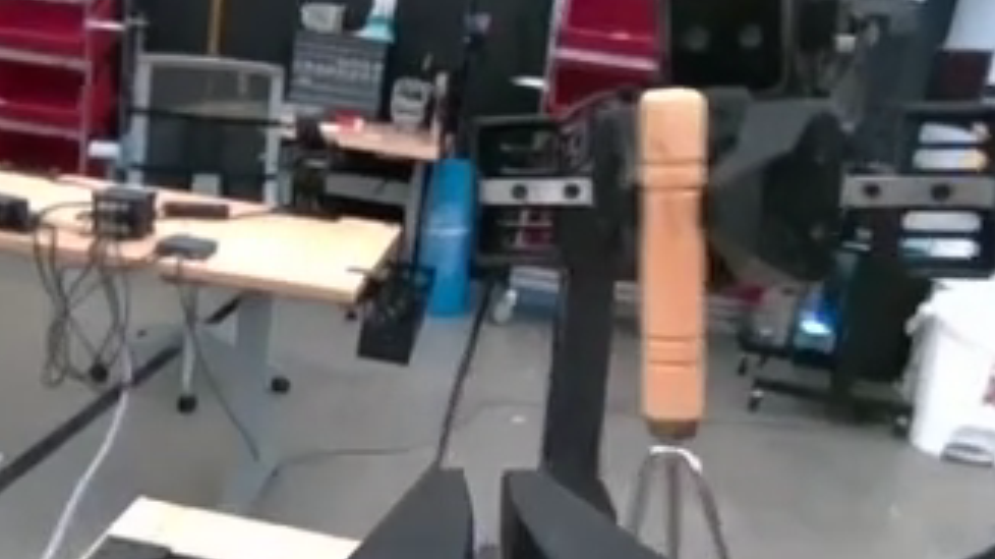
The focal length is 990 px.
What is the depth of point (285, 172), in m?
3.192
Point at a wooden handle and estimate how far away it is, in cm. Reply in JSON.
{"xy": [666, 252], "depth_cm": 28.0}
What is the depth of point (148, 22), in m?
5.200
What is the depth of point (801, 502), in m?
3.246
